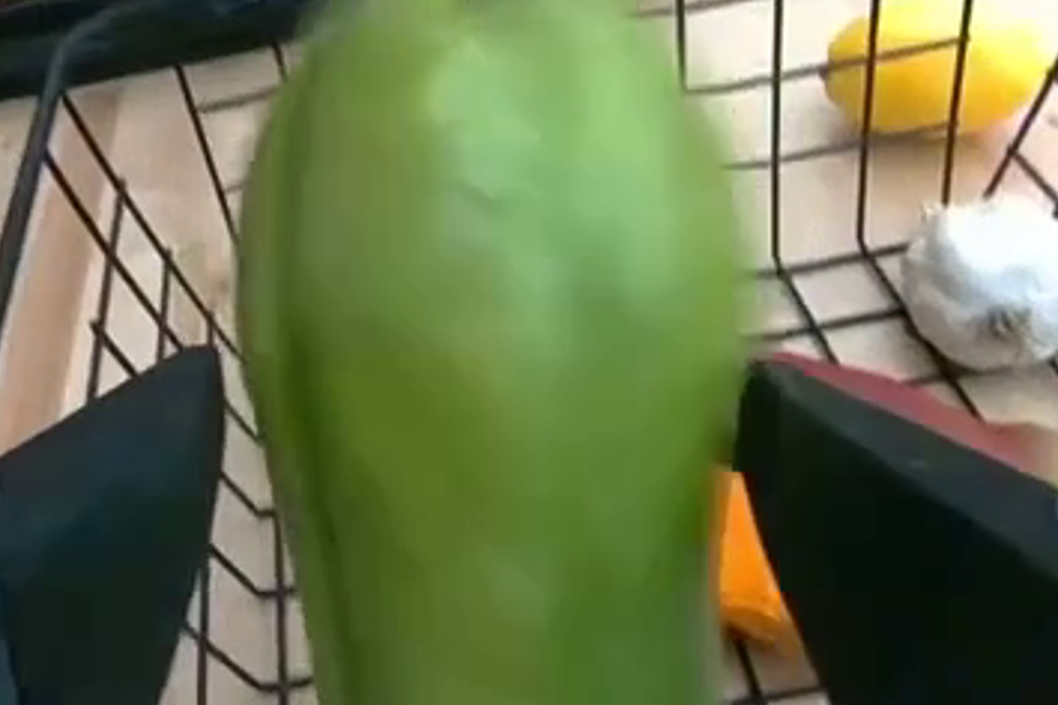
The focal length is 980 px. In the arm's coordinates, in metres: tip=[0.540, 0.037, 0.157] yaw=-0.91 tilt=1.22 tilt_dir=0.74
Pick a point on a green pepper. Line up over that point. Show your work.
Green pepper: at (485, 309)
Going straight down, the gripper lands at: (498, 391)
Error right in the image ≈ 0.002 m
Error up in the image ≈ -0.009 m, ignoring height (the point only appears above the landing spot because of the viewpoint)
Image right, in the arm's axes = (cos(yaw), sin(yaw)) = (cos(-0.91), sin(-0.91)) = (0.614, -0.790)
Image up, in the arm's axes = (-sin(yaw), cos(yaw)) = (0.790, 0.614)
Move = error right × image right + error up × image up = 0.002 × (0.614, -0.790) + (-0.009) × (0.790, 0.614) = (-0.006, -0.007) m
New position = tip + move = (0.540, 0.037) + (-0.006, -0.007) = (0.534, 0.030) m
Length of the move = √((-0.006)² + (-0.007)²) = 0.009 m
Lined up to begin with (within 0.02 m)? 0.009 < 0.02, so yes
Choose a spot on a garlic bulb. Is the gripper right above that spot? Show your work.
Garlic bulb: at (996, 282)
Going straight down, the gripper lands at: (498, 391)
Error right in the image ≈ 0.123 m
Error up in the image ≈ 0.112 m
Image right, in the arm's axes = (cos(yaw), sin(yaw)) = (cos(-0.91), sin(-0.91)) = (0.614, -0.790)
Image up, in the arm's axes = (-sin(yaw), cos(yaw)) = (0.790, 0.614)
Move = error right × image right + error up × image up = 0.123 × (0.614, -0.790) + 0.112 × (0.790, 0.614) = (0.164, -0.028) m
New position = tip + move = (0.540, 0.037) + (0.164, -0.028) = (0.704, 0.009) m
Length of the move = √(0.164² + (-0.028)²) = 0.166 m
Lined up (within 0.02 m)? 0.166 ≥ 0.02, so no
